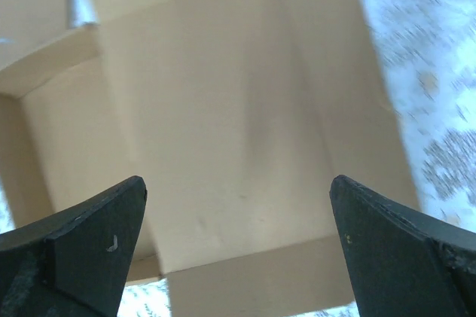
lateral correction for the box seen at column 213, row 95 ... Left
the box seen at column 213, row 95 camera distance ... 30.7 centimetres
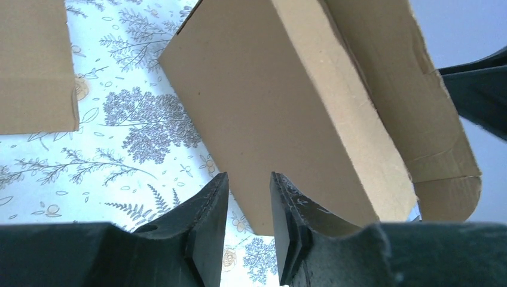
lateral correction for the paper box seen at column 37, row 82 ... Left
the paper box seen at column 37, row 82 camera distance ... 22.5 centimetres
